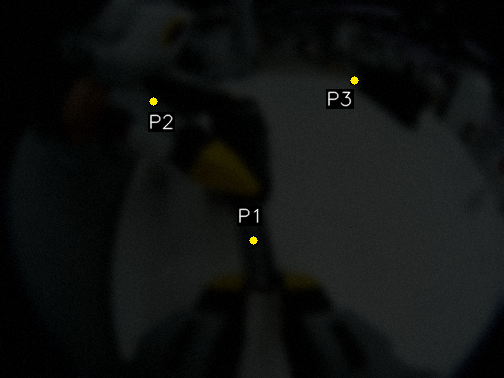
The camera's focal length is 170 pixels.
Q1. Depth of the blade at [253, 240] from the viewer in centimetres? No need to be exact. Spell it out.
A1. thirteen centimetres

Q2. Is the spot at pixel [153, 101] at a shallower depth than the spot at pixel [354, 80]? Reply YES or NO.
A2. YES

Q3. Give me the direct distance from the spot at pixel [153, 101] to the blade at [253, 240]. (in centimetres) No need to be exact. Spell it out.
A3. thirteen centimetres

